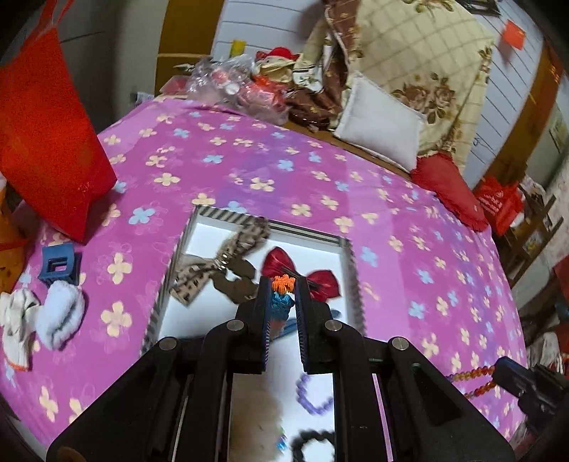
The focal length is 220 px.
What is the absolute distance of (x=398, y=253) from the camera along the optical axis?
0.38 meters

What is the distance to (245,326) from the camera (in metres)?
0.08

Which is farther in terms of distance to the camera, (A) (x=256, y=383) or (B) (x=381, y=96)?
(B) (x=381, y=96)

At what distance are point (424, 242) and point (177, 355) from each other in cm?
53.6

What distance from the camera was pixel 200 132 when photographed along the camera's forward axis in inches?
18.50

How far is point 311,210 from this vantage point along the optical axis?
1.271 ft

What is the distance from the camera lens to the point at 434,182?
0.70 metres

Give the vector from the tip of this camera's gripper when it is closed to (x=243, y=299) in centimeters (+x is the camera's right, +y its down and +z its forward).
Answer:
(-4.2, 3.9, 10.2)

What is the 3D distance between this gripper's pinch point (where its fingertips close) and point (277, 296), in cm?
1.2

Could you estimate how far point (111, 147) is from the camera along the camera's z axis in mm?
348

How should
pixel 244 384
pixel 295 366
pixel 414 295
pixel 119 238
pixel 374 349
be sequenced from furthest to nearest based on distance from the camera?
pixel 414 295
pixel 119 238
pixel 295 366
pixel 244 384
pixel 374 349

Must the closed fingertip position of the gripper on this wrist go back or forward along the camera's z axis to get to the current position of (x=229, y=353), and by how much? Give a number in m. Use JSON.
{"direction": "back", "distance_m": 0.065}

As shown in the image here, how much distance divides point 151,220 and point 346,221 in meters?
0.33

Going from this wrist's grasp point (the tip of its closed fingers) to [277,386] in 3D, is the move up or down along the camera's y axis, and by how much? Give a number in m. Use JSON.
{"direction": "down", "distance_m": 0.126}

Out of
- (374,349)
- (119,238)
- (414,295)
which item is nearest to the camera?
(374,349)

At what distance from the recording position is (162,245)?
259mm

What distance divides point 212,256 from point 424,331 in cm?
35.0

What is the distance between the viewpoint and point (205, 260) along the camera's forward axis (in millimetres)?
239

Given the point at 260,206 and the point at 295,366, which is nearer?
the point at 295,366

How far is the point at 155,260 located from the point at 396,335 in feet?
1.14

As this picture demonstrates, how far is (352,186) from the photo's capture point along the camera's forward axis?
1.627ft

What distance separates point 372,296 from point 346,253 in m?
0.08

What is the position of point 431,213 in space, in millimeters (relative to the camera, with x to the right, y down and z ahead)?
(447, -56, 542)

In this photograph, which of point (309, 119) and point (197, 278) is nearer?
point (197, 278)

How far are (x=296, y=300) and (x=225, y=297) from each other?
0.16 m

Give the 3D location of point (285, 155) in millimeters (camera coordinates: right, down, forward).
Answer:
(9, -184, 499)

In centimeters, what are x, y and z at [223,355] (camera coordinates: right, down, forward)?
(-1.9, 4.0, 6.1)
